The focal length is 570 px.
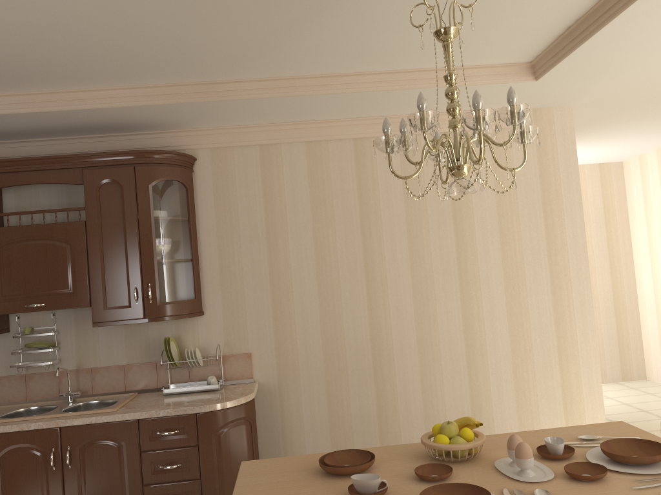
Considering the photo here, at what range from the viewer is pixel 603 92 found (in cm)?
368

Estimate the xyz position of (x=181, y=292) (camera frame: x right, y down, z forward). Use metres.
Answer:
(-0.91, 0.28, 3.49)

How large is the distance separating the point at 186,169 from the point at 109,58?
38.6 inches

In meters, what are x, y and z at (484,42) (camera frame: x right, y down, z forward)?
(0.79, -1.05, 2.94)

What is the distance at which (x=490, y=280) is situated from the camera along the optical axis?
3.83 m

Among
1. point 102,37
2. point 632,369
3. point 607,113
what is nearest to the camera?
point 102,37

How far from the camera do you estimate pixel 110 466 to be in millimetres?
3030

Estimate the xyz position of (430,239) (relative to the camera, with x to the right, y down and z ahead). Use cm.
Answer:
(67, -5, 382)

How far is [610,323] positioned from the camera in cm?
647

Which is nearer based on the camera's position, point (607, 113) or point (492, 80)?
point (492, 80)

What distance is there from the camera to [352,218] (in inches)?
149

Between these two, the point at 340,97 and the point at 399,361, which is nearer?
the point at 340,97

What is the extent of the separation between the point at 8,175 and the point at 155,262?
100 cm

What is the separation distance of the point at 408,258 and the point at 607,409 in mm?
2986

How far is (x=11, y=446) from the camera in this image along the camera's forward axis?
3.00m

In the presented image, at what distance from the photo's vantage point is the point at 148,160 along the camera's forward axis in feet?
11.2

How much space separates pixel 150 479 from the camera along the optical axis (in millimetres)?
3036

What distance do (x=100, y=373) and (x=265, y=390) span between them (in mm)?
1046

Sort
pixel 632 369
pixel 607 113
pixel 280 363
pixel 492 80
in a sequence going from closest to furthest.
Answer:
pixel 492 80
pixel 280 363
pixel 607 113
pixel 632 369

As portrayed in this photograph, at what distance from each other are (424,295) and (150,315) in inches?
68.5

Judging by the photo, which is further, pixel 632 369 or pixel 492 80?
pixel 632 369

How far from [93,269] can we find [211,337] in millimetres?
835

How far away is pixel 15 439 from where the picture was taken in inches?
118
